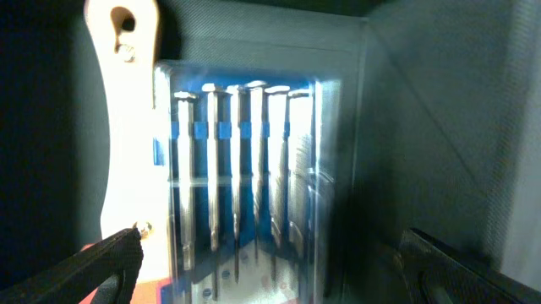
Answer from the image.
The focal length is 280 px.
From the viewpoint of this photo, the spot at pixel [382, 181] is 13cm away.
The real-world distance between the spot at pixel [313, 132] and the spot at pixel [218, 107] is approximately 5cm.
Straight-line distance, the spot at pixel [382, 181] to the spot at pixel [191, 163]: 9cm.
